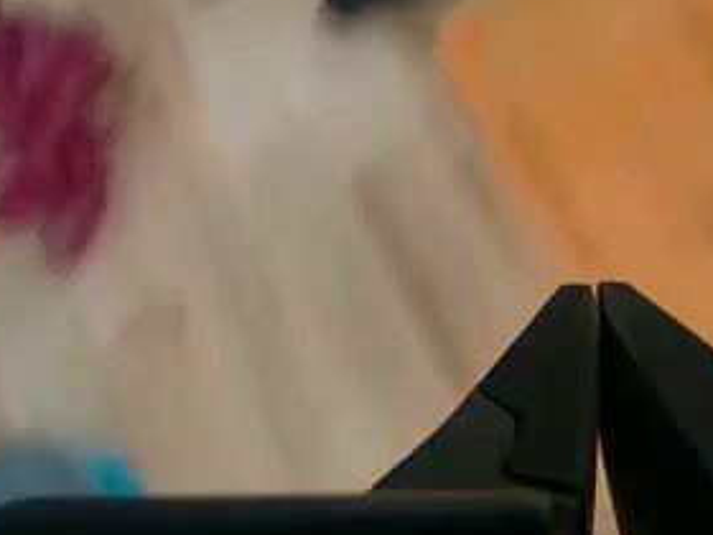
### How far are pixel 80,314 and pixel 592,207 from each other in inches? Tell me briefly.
My estimate is 9.1 in.

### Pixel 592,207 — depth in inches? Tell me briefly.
About 13.0 in from the camera.

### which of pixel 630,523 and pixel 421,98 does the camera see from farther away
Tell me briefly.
The more distant is pixel 421,98.

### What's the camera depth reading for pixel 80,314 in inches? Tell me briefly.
Somewhere near 15.9 in.

